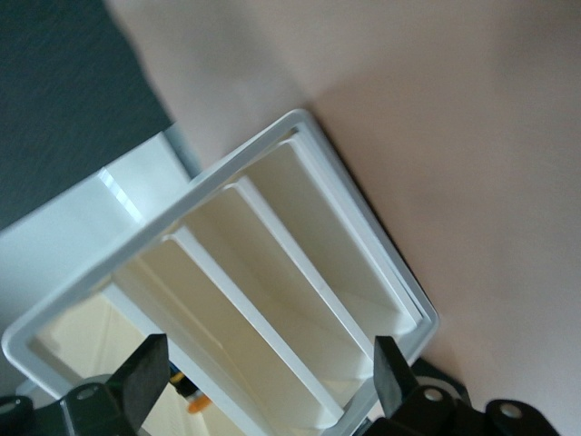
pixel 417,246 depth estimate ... 34 cm
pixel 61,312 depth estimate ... 25 cm
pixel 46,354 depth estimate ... 25 cm
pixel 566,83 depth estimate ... 16 cm
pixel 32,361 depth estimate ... 24 cm
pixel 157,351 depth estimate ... 14 cm
